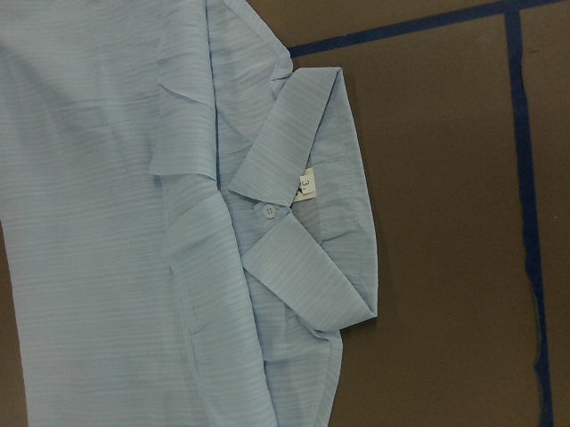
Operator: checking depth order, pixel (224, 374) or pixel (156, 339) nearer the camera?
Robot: pixel (224, 374)
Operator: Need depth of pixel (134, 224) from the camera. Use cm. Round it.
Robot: 40 centimeters
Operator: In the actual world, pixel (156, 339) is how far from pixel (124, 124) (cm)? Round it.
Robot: 21 centimeters
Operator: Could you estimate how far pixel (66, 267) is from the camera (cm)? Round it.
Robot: 41 centimeters
